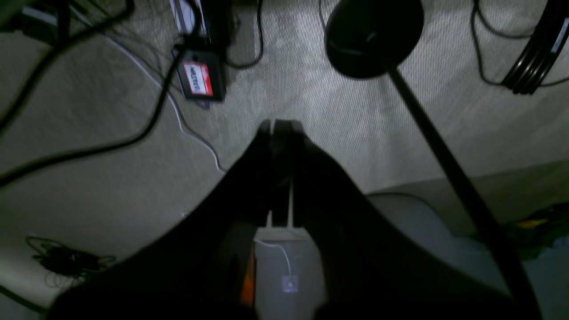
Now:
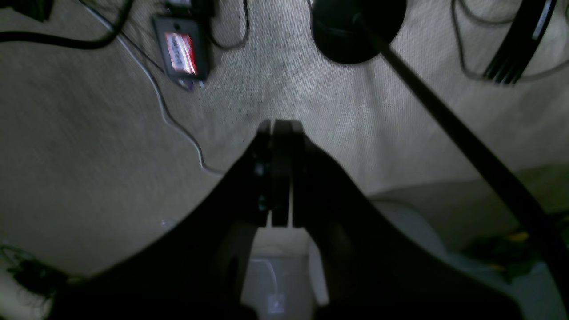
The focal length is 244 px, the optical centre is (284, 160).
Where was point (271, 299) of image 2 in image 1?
[285, 280]
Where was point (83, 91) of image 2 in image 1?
[104, 106]
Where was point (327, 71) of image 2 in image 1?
[341, 83]
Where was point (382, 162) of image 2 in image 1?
[393, 162]
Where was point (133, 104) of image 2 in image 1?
[151, 116]
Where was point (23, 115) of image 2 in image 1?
[50, 128]
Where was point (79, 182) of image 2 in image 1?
[106, 183]
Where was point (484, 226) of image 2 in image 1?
[492, 215]
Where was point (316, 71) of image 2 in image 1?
[330, 83]
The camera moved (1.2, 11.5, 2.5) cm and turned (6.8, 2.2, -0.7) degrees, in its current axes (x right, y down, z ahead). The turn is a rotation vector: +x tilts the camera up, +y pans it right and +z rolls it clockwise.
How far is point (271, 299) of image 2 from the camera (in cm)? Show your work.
Same point in image 1: (285, 280)
Lens distortion: small
Corrected for the turn = (285, 280) rotated by (-6.8, -2.2, 0.7) degrees = (274, 318)
Disparity in y = 318 - 299 = 19 px
Pixels from centre = 318 - 160 = 158 px
Depth = (focal length × move down - pixels from centre × move ahead) / disparity = (244 × 11.5 - 158 × 2.5) / 19 = (2806 - 395) / 19 = 2411 / 19 = 126.9 cm
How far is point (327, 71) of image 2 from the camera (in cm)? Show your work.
Same point in image 1: (341, 83)
Lens distortion: small
Corrected for the turn = (341, 83) rotated by (-6.8, -2.2, 0.7) degrees = (330, 115)
Disparity in y = 115 - 71 = 44 px
Pixels from centre = 115 - 160 = -45 px
Depth = (focal length × move down - pixels from centre × move ahead) / disparity = (244 × 11.5 - (-45) × 2.5) / 44 = (2806 - (-112.5)) / 44 = 2918.5 / 44 = 66.3 cm
